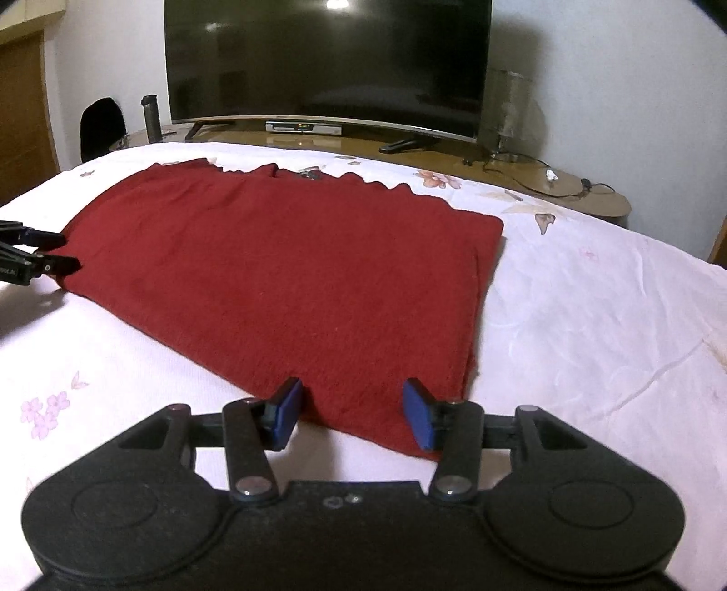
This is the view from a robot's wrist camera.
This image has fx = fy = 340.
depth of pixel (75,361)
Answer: around 159 millimeters
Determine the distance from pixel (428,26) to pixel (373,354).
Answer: around 873 millimeters
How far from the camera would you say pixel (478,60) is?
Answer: around 625 millimeters
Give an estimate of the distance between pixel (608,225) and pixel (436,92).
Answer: around 593 millimeters
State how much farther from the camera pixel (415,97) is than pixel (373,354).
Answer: around 583 millimeters
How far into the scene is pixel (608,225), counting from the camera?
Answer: around 365 millimeters
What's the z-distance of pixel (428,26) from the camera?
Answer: around 610 millimeters
